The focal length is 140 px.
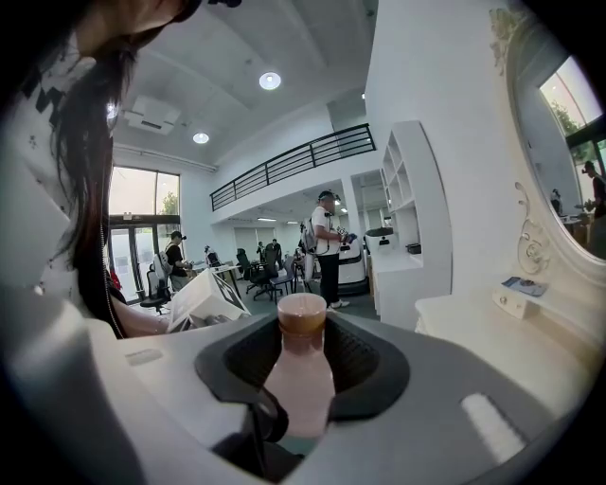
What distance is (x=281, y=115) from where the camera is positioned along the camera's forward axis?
13.129ft

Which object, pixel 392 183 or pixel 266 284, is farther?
pixel 266 284

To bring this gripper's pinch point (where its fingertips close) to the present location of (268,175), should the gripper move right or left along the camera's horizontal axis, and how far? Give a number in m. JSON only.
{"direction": "left", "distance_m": 1.066}

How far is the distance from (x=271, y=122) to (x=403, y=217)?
17.473 ft

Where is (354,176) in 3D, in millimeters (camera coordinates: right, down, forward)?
(1238, -1532, 3142)

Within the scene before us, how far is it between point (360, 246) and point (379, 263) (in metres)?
1.25

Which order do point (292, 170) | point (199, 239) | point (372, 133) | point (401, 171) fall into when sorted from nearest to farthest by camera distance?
point (401, 171), point (372, 133), point (292, 170), point (199, 239)

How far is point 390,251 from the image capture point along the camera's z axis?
1.72 meters

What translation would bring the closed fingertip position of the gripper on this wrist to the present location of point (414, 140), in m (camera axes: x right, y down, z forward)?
(0.861, -0.821, 0.691)

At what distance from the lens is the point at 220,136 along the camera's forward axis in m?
4.40

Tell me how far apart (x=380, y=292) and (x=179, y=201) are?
273.84 inches

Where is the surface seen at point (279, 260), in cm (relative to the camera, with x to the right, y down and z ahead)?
(-49.6, 41.6, 306.1)

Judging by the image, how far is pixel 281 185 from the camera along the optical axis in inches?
155.59

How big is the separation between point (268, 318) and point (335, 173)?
3691mm

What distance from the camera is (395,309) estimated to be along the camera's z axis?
3.186 feet

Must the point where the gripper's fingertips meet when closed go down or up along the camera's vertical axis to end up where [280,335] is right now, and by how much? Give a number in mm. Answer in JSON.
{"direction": "down", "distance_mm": 20}

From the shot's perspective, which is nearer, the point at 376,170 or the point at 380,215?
the point at 376,170

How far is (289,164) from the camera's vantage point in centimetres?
382.3

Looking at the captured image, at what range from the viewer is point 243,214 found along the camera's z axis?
202.70 inches

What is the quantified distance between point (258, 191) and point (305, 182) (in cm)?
162.5

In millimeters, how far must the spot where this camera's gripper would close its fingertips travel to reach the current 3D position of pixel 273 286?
2991

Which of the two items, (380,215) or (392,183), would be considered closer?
(392,183)

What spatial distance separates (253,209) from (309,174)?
7.594 feet

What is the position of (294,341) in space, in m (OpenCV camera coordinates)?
(-0.006, 0.074, 0.093)

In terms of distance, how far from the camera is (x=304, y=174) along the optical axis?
142.83 inches

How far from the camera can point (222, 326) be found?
74 millimetres

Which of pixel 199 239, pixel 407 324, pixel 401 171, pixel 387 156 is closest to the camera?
pixel 407 324
